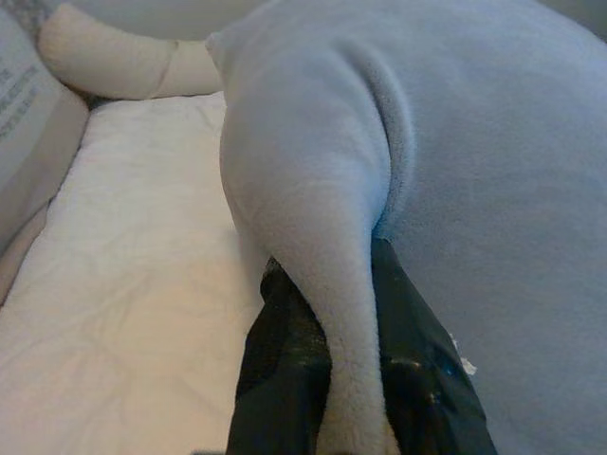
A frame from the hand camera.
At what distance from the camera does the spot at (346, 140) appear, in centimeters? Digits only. 8.7
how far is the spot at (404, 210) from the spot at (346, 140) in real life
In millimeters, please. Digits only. 25
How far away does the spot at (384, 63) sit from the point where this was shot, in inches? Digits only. 4.4
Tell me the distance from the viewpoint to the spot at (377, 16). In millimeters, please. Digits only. 123
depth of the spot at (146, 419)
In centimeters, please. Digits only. 30.7
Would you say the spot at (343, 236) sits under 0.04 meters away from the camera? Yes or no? no
